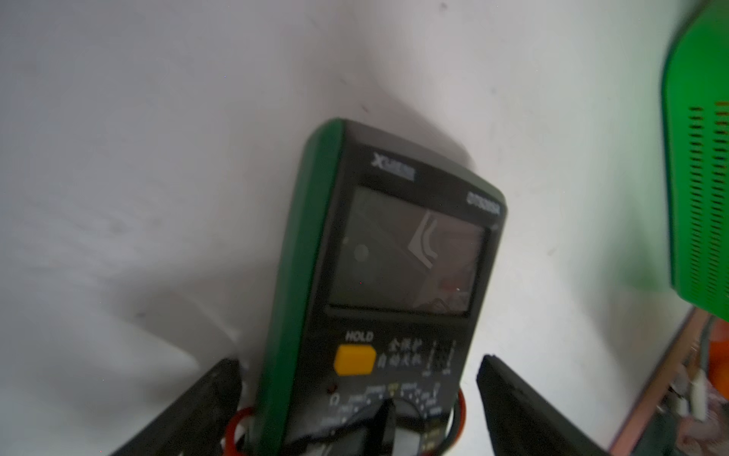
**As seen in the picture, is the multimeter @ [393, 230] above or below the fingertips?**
above

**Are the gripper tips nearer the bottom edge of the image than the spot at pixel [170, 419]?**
no

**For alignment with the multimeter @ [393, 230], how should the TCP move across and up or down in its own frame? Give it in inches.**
0.4 in right, 1.9 in up

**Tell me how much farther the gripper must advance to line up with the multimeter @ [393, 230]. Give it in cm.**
1.1 cm

